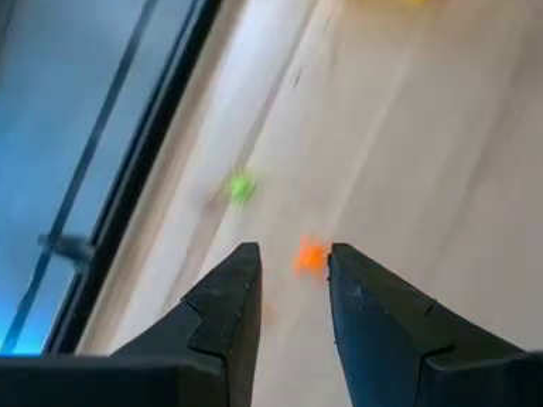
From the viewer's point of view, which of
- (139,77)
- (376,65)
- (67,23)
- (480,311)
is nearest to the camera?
(480,311)

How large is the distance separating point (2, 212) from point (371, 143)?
237.5cm

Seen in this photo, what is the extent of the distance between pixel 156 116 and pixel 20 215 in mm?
2052

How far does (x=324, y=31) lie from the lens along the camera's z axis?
0.34m

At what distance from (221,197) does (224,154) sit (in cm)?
3.5

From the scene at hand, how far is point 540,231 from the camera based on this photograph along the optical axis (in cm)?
24.4

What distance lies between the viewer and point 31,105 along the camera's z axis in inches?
88.82

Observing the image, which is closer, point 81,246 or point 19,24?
point 81,246

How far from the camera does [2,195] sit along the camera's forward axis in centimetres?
225.0

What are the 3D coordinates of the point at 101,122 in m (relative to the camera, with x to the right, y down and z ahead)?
(-0.735, -0.351, 1.940)

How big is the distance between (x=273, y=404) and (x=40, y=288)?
1936 mm

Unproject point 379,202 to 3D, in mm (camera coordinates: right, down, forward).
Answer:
(68, -1, 292)

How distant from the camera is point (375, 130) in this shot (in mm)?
302

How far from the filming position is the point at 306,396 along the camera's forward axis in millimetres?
295

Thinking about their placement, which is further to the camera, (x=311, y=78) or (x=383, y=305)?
(x=311, y=78)

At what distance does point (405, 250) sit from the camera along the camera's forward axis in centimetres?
27.9

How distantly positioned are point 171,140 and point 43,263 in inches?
72.80

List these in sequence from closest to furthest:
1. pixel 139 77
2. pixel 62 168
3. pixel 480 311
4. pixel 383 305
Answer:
pixel 383 305 < pixel 480 311 < pixel 139 77 < pixel 62 168

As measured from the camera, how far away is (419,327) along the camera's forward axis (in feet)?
0.22

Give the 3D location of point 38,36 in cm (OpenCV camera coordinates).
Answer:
(-123.3, -88.9, 234.8)

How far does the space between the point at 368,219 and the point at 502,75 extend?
115 mm

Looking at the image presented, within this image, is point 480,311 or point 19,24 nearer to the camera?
point 480,311

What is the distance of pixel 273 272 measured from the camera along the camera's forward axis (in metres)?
0.32
